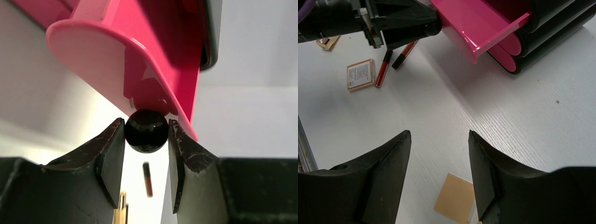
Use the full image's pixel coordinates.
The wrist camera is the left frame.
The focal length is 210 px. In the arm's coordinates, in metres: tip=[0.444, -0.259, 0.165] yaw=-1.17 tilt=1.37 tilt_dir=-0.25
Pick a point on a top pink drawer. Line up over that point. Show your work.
Top pink drawer: pixel (148, 40)
Spot straight below the gripper: (3, 117)
Gap right in the image: about 0.035 m
Gap up in the image: about 0.071 m
Image right, in the arm's axes = (cos(yaw), sin(yaw)) = (cos(-1.17), sin(-1.17)) = (0.390, -0.921)
Image up, in the arm's axes = (-sin(yaw), cos(yaw)) = (0.921, 0.390)
Move = gap right * image right + gap up * image up = 0.035 * (0.390, -0.921) + 0.071 * (0.921, 0.390) = (0.079, -0.005) m
New position = tip + move = (0.444, -0.259) + (0.079, -0.005) = (0.523, -0.264) m
Length of the move = sqrt(0.079^2 + (-0.005)^2) = 0.079 m
Lined up before moving (within 0.02 m)? 0.079 >= 0.02, so no
